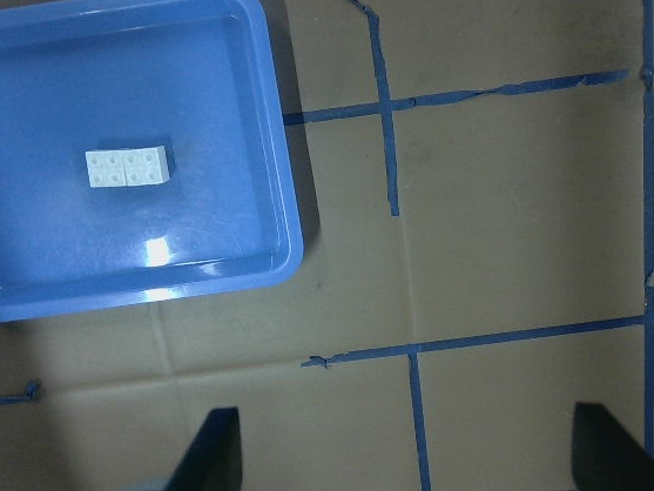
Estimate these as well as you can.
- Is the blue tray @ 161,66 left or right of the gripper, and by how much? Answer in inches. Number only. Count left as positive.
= +7.5
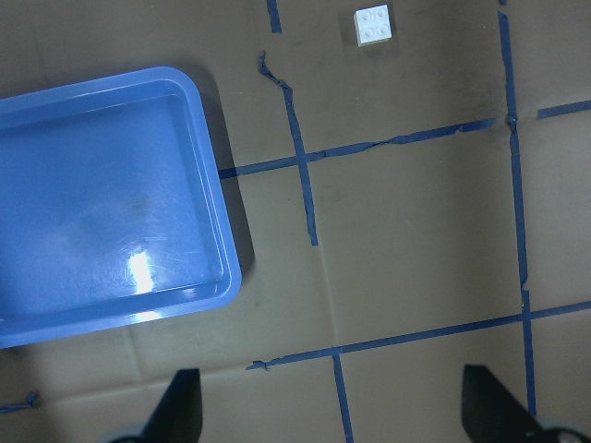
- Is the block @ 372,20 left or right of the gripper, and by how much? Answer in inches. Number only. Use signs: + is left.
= -2.5
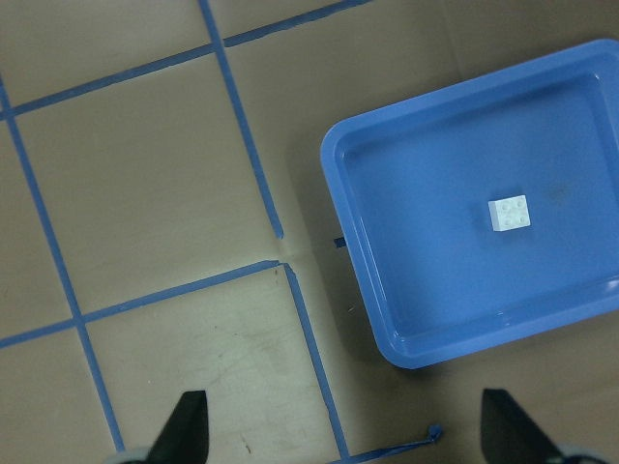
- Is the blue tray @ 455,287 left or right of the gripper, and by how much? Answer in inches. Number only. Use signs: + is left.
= -5.5
